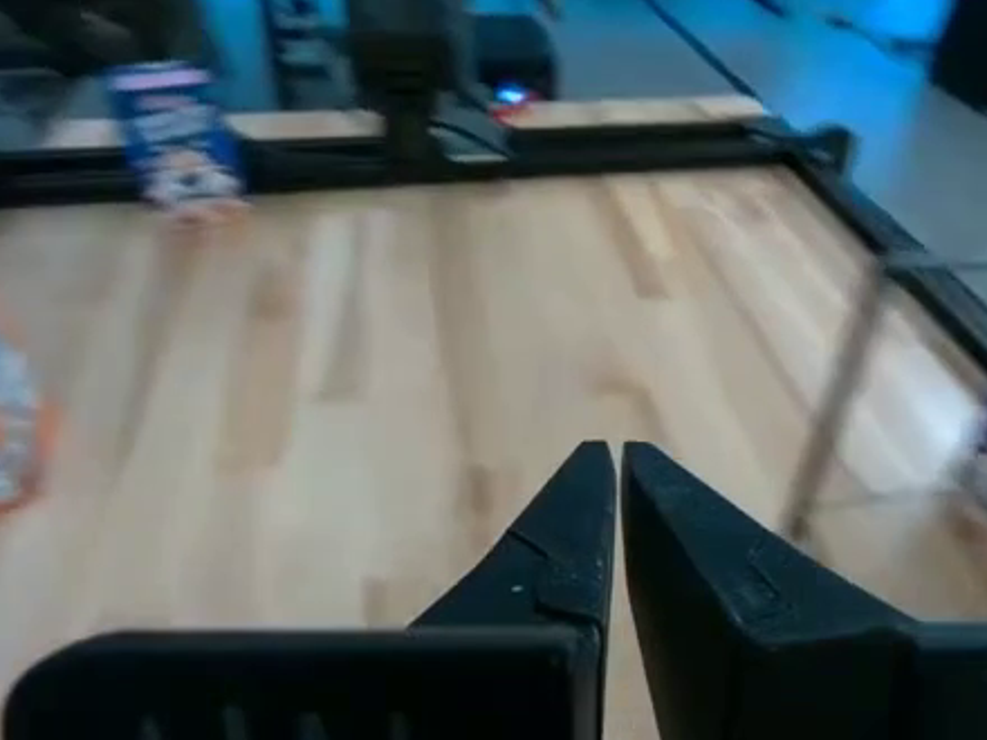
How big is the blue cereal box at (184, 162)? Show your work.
True span: about 11.8 cm
Edge pixels: (158, 64), (199, 218)
Apparent span = sqrt((199 - 158)^2 + (218 - 64)^2) = 159 px
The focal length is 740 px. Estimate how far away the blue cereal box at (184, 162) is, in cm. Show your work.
Depth = focal length * true span / apparent span = 740 * 11.8 / 159 = 54.9 cm
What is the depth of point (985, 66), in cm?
336.6
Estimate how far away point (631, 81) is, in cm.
330.5
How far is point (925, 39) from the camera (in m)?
3.826
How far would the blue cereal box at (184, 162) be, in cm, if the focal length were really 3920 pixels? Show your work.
Depth = focal length * true span / apparent span = 3920 * 11.8 / 159 = 290.9 cm
